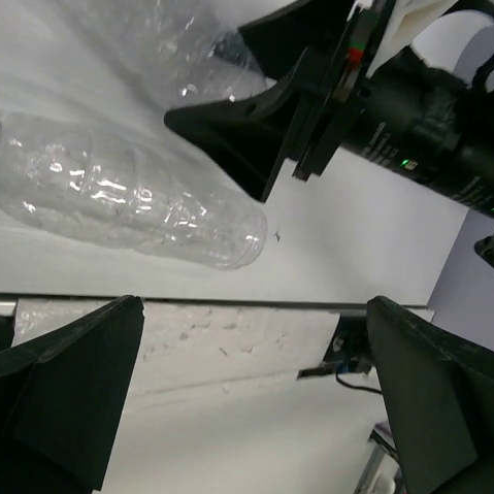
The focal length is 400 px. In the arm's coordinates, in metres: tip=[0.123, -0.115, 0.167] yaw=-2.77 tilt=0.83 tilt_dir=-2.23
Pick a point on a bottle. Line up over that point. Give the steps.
Bottle: at (74, 180)
Where the gripper would land: (89, 191)
Gap right in the image ≈ -0.006 m
Gap up in the image ≈ 0.009 m
Image right, in the arm's axes = (cos(yaw), sin(yaw)) = (cos(-2.77), sin(-2.77)) = (-0.932, -0.363)
Image up, in the arm's axes = (-sin(yaw), cos(yaw)) = (0.363, -0.932)
Move = gap right × image right + gap up × image up = -0.006 × (-0.932, -0.363) + 0.009 × (0.363, -0.932) = (0.009, -0.006) m
Target = tip + move = (0.123, -0.115) + (0.009, -0.006) = (0.132, -0.121) m
Length of the move = √(0.009² + (-0.006)²) = 0.011 m
Lined up to begin with (within 0.02 m)? 0.011 < 0.02, so yes
